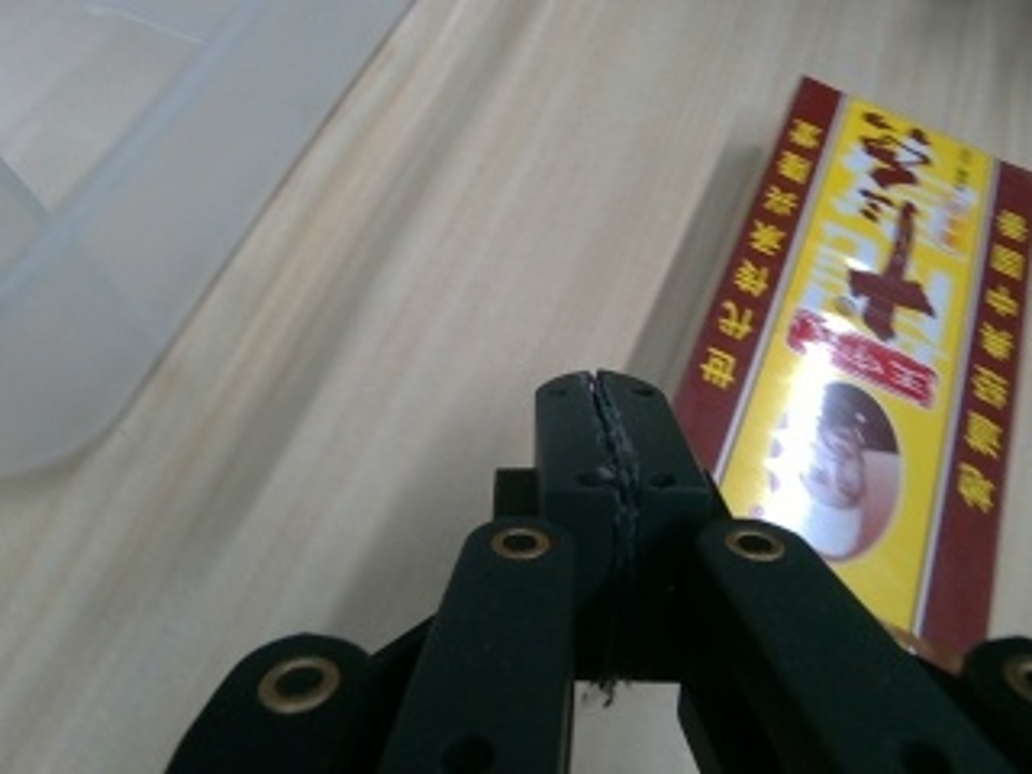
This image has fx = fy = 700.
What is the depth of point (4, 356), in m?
0.086
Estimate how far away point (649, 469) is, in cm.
8.1
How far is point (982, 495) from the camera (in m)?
0.116
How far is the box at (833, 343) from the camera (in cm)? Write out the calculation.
True size ≈ 5.6 cm
Edge pixels: (717, 297), (1011, 415)
Size in pixels = √((1011 - 717)² + (415 - 297)²) = 317 px
Depth = focal length · true size / size in pixels = 700 · 5.6 / 317 = 12.4 cm
